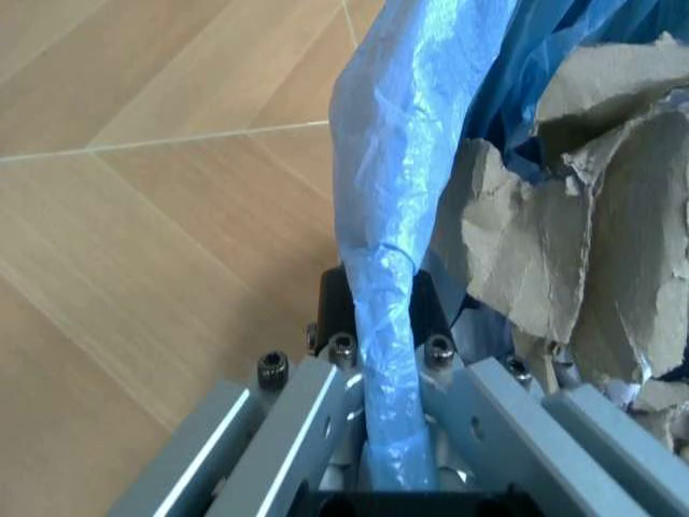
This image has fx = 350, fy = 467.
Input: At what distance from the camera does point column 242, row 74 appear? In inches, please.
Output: It's 21.1 inches away.
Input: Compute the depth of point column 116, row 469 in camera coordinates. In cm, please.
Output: The camera is 34.4 centimetres from point column 116, row 469.
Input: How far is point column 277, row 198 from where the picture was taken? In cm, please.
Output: It's roughly 47.5 centimetres from the lens.
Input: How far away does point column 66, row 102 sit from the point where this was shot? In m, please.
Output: Approximately 0.472 metres.
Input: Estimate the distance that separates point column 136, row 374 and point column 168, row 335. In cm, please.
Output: About 4.3 centimetres apart.
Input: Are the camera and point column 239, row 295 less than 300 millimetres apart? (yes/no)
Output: No
